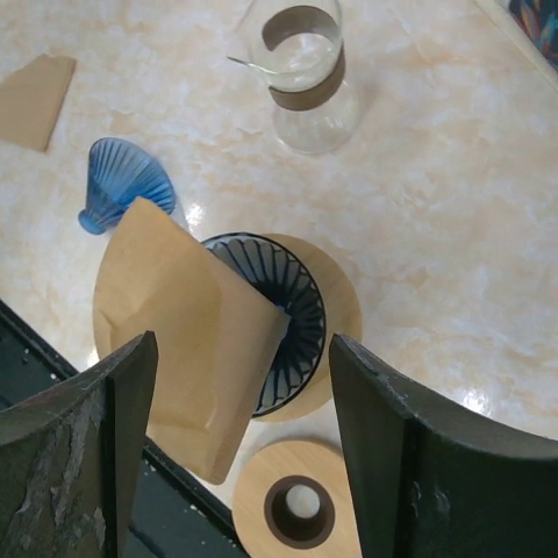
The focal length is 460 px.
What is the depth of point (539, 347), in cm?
37.6
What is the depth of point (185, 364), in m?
0.197
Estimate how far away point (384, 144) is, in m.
0.424
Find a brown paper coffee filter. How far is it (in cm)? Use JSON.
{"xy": [163, 284], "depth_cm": 19.6}
